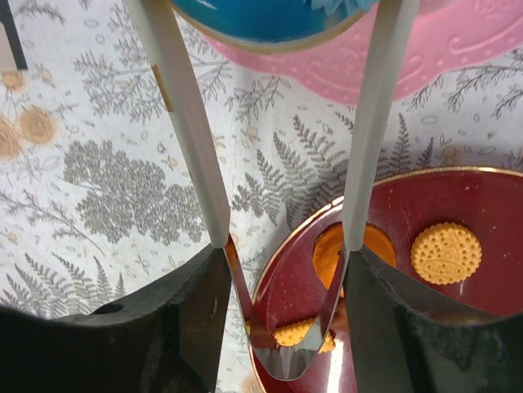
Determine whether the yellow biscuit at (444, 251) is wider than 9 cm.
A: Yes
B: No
B: No
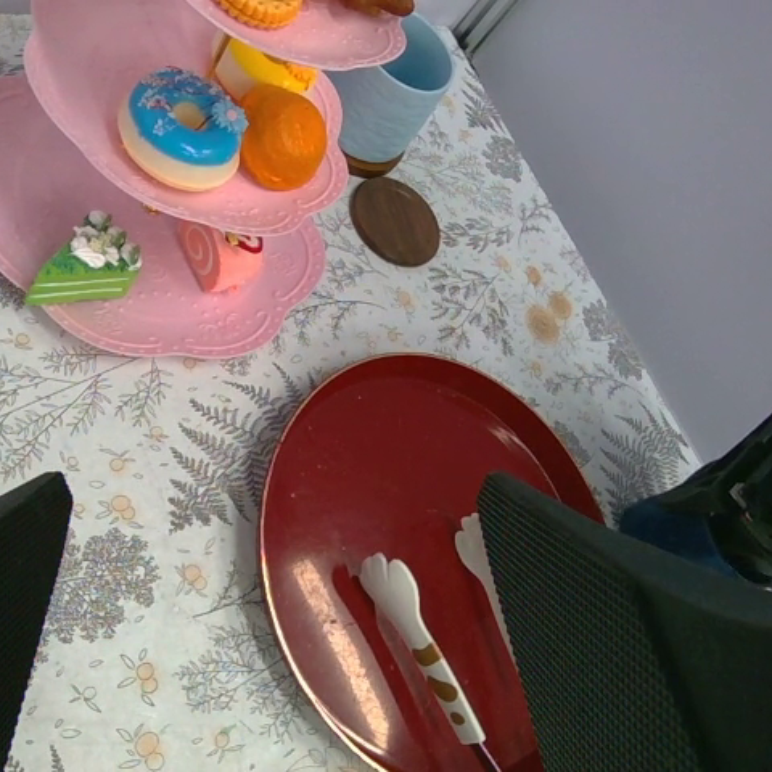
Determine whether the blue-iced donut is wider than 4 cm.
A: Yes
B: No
A: Yes
